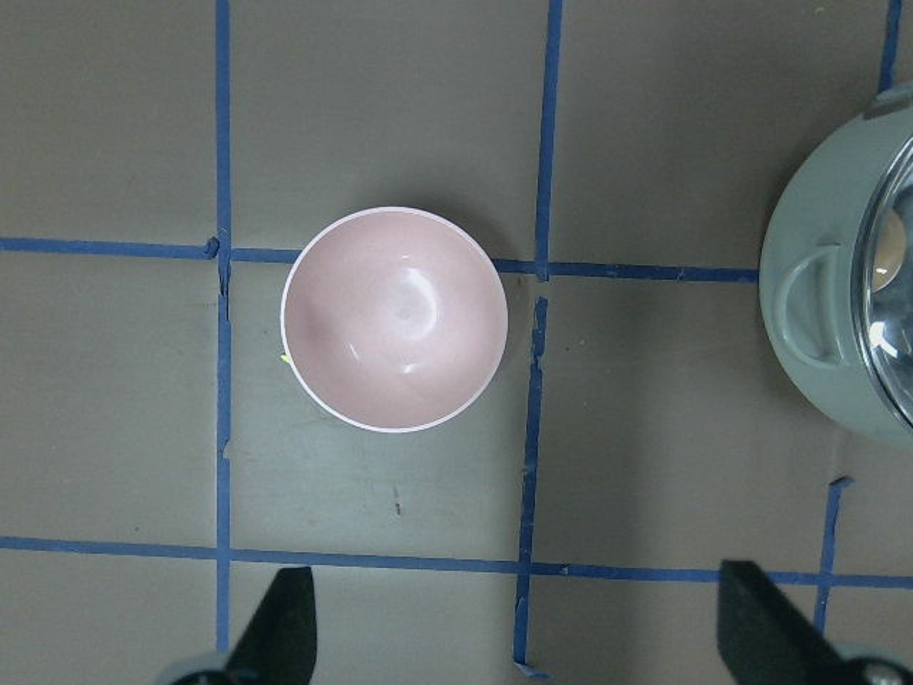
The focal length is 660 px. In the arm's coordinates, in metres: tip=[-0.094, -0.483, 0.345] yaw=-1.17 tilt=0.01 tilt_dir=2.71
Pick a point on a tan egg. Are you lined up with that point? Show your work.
Tan egg: at (886, 270)
Going straight down, the gripper lands at: (483, 381)
Error right in the picture ≈ 0.268 m
Error up in the picture ≈ 0.071 m
Picture right, in the arm's axes = (cos(yaw), sin(yaw)) = (cos(-1.17), sin(-1.17)) = (0.390, -0.921)
Picture up, in the arm's axes = (-sin(yaw), cos(yaw)) = (0.921, 0.390)
Move = error right · picture right + error up · picture up = 0.268 · (0.390, -0.921) + 0.071 · (0.921, 0.390) = (0.170, -0.219) m
New position = tip + move = (-0.094, -0.483) + (0.170, -0.219) = (0.076, -0.702) m
Distance to move = √(0.170² + (-0.219)²) = 0.277 m
Lined up (within 0.02 m)? 0.277 ≥ 0.02, so no
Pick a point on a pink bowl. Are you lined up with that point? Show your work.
Pink bowl: at (394, 306)
Going straight down, the gripper lands at: (483, 381)
Error right in the picture ≈ -0.065 m
Error up in the picture ≈ 0.048 m
Picture right, in the arm's axes = (cos(yaw), sin(yaw)) = (cos(-1.17), sin(-1.17)) = (0.390, -0.921)
Picture up, in the arm's axes = (-sin(yaw), cos(yaw)) = (0.921, 0.390)
Move = error right · picture right + error up · picture up = -0.065 · (0.390, -0.921) + 0.048 · (0.921, 0.390) = (0.019, 0.079) m
New position = tip + move = (-0.094, -0.483) + (0.019, 0.079) = (-0.075, -0.404) m
Distance to move = √(0.019² + 0.079²) = 0.081 m
Lined up (within 0.02 m)? 0.081 ≥ 0.02, so no
